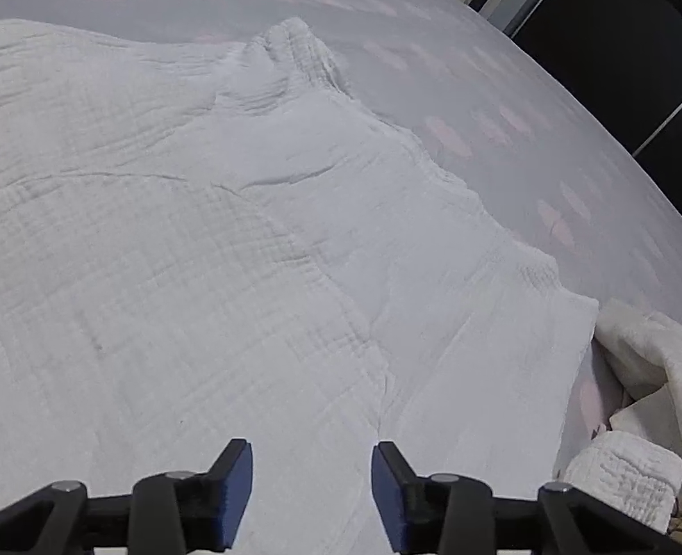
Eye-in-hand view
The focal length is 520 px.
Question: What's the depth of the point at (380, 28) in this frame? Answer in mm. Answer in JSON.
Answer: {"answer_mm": 800}

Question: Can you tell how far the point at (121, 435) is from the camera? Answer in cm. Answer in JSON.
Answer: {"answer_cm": 21.8}

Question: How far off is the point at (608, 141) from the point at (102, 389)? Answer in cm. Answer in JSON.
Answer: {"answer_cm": 139.4}

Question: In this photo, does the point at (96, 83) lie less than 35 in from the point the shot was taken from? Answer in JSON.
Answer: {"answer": true}

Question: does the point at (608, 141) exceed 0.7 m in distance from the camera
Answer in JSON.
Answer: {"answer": true}

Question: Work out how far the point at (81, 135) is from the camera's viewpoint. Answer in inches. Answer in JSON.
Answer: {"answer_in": 12.7}

